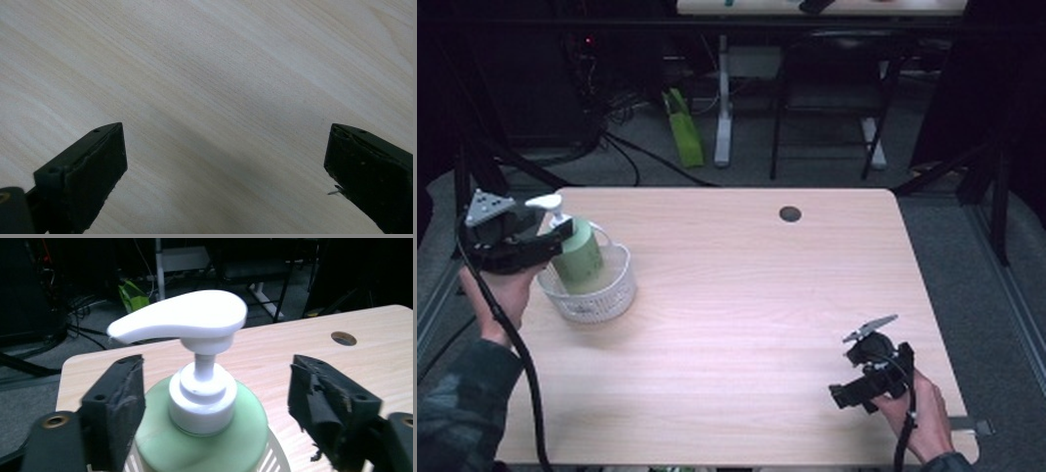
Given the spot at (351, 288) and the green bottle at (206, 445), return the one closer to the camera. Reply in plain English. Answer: the green bottle at (206, 445)
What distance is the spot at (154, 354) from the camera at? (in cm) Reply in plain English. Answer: Somewhere near 46.2 cm.
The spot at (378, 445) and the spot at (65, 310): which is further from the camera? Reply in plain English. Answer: The more distant is the spot at (65, 310).
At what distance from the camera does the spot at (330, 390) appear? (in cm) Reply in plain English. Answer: Estimated at 7.9 cm.
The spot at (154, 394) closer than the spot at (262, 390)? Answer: yes
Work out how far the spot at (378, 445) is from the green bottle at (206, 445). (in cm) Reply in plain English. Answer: That's roughly 7.9 cm.
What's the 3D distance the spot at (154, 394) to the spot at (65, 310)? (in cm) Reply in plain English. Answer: I'd say 174.8 cm.
